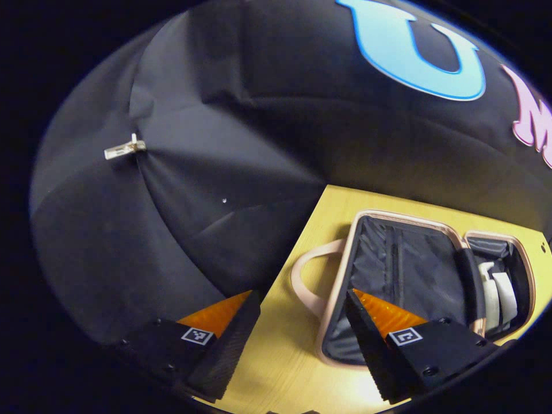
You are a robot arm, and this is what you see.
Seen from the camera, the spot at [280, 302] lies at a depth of 26.2 centimetres.
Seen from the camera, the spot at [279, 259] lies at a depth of 55.2 centimetres.
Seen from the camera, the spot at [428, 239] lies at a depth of 26.0 centimetres.
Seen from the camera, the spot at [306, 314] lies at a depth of 23.5 centimetres.
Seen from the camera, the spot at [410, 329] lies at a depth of 5.5 centimetres.
